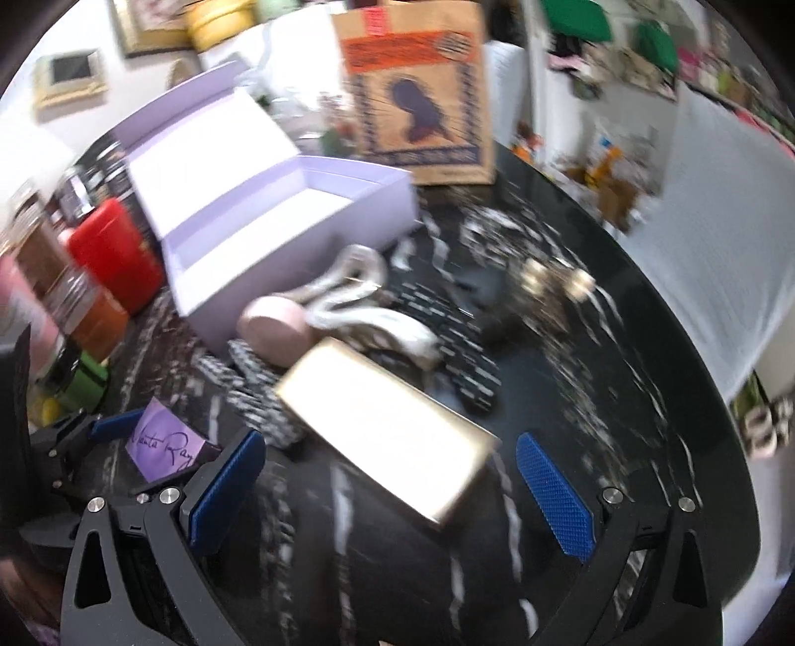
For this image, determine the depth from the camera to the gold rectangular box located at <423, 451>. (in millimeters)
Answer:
116 mm
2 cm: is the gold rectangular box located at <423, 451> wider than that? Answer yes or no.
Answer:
yes
